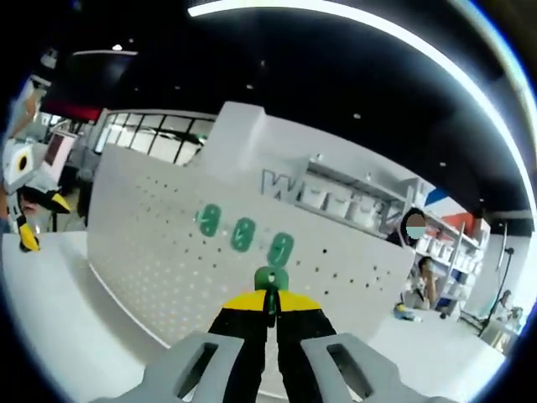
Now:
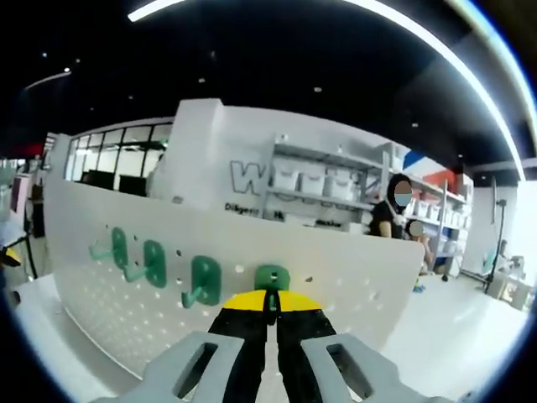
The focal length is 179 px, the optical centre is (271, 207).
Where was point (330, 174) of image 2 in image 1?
[355, 199]
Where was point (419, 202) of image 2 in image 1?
[435, 241]
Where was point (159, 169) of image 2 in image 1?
[193, 162]
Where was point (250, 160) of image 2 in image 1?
[282, 172]
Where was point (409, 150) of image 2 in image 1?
[433, 188]
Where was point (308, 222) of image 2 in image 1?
hidden
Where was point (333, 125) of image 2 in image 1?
[366, 153]
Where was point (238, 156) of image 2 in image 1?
[272, 166]
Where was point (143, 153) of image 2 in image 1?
[179, 143]
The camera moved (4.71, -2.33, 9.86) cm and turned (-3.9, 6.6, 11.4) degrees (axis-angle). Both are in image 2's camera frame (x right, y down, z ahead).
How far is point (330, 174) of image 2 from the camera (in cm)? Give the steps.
In image 1: (355, 199)
Lens distortion: too large to triangulate
Estimated depth: about 254.4 cm
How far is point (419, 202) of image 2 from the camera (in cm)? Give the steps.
In image 1: (435, 241)
Lens distortion: too large to triangulate
Estimated depth: about 199.6 cm
